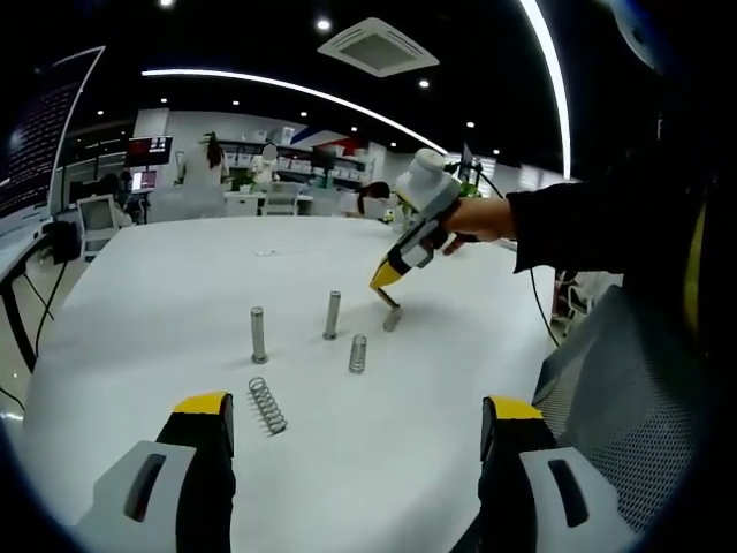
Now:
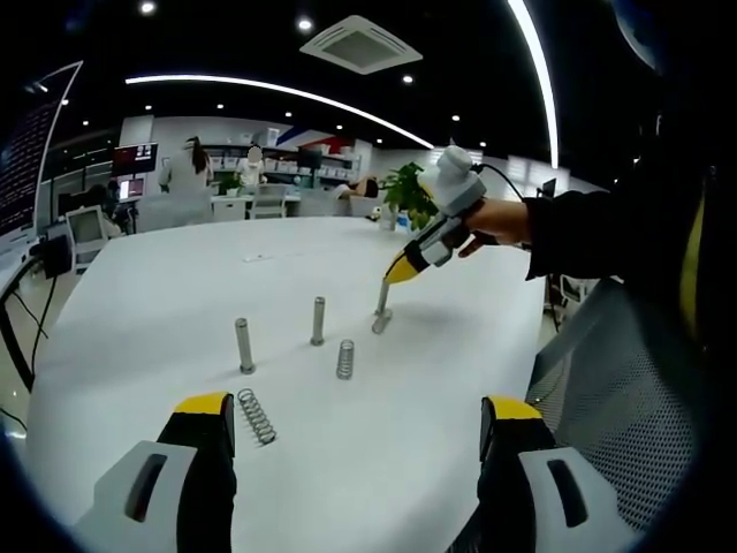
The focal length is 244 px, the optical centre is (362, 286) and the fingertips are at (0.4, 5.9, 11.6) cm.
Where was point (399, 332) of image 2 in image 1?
[410, 330]
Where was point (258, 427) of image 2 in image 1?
[268, 417]
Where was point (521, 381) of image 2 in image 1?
[524, 383]
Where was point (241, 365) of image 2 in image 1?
[253, 355]
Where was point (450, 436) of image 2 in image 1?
[455, 433]
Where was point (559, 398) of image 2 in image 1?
[564, 402]
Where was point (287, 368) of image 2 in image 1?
[299, 359]
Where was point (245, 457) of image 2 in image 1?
[254, 448]
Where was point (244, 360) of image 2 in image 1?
[257, 349]
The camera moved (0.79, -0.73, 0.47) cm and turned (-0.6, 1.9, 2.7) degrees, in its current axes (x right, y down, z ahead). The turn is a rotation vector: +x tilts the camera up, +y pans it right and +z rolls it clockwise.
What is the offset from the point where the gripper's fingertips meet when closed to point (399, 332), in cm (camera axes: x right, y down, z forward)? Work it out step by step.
In image 1: (410, 330)
Lens distortion: small
Corrected for the turn = (410, 330) rotated by (0.6, -1.9, -2.7) degrees = (404, 325)
Parallax in y = 325 − 332 = -7 px, too small to triangulate
Estimated depth ≈ 33.5 cm
Right of the camera = (x − centre x) × depth ÷ focal length = (399 − 362) × 33.5 ÷ 244 = 5.1 cm
Down from the camera = (y − centre y) × depth ÷ focal length = (332 − 286) × 33.5 ÷ 244 = 6.3 cm
From the fingertips = (right, down, depth) − fingertips = (5.1, 6.3, 33.5) − (0.4, 5.9, 11.6) = (4.7, 0.4, 21.9) cm
Between the fingers? no
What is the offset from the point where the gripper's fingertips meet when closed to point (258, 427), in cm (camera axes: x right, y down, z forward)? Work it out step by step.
In image 1: (268, 417)
Lens distortion: too large to triangulate
Estimated depth ≈ 15.9 cm
Right of the camera ≈ -8.4 cm
Down from the camera ≈ 11.3 cm
From the fingertips = (right, down, depth) − fingertips = (-8.4, 11.3, 15.9) − (0.4, 5.9, 11.6) = (-8.8, 5.4, 4.3) cm
Between the fingers? no
